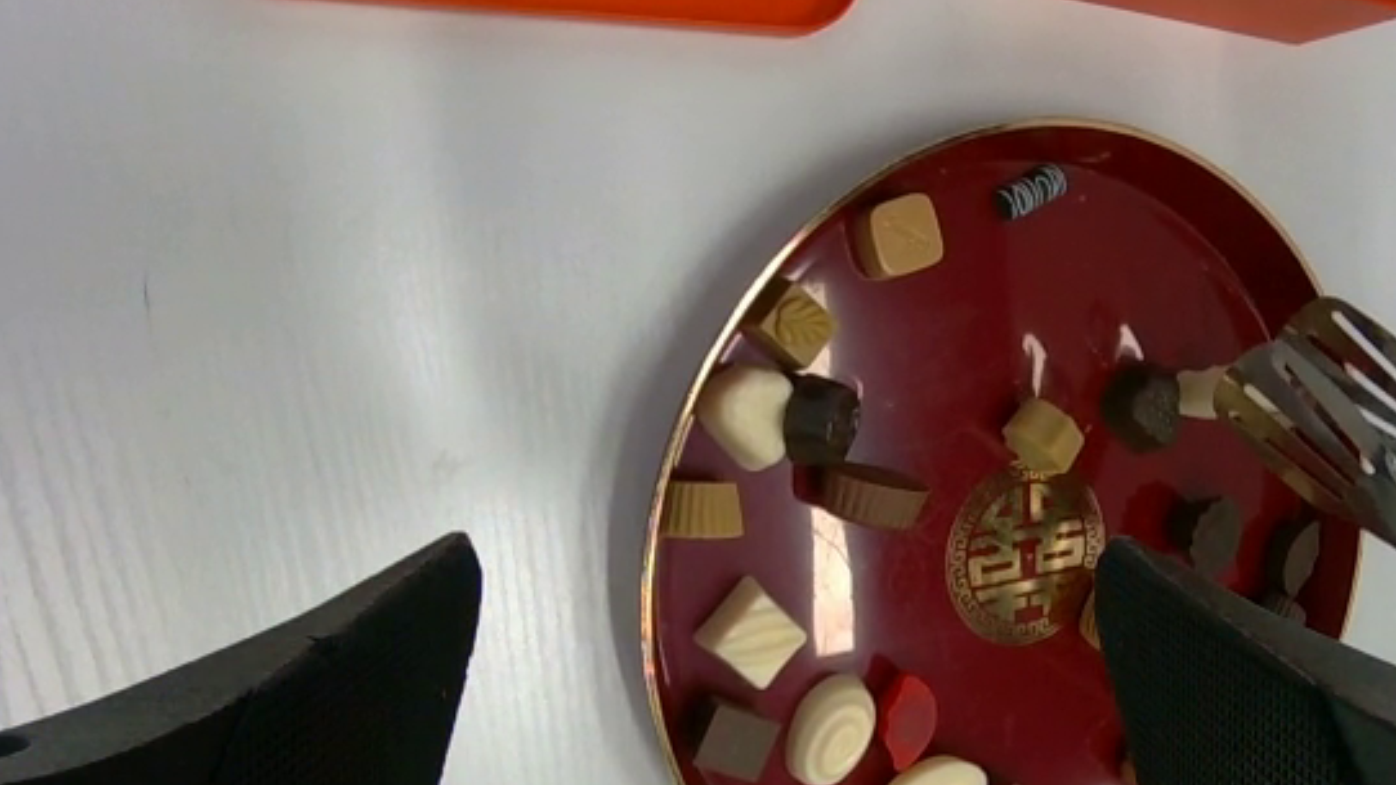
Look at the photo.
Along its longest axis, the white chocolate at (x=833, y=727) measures 3.9 cm.
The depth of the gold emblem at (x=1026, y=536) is 36.9 cm.
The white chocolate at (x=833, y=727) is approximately 2.7 cm in width.
